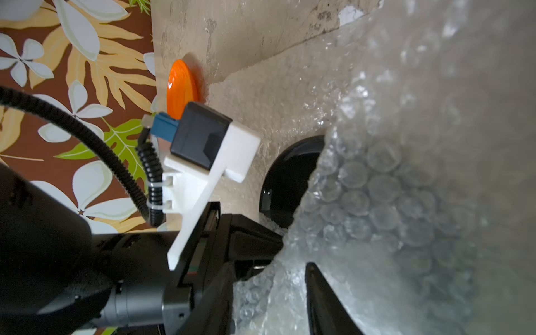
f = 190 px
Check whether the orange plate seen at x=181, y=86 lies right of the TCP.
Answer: No
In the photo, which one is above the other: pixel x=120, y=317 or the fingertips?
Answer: The fingertips appear above pixel x=120, y=317 in the photo.
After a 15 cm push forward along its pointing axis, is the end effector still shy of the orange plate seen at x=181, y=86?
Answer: Yes
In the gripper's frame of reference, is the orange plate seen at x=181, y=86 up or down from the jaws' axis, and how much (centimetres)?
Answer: Shift 5.7 cm up to line up.
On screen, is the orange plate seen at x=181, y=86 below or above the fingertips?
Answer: In the image, the orange plate seen at x=181, y=86 is above the fingertips.
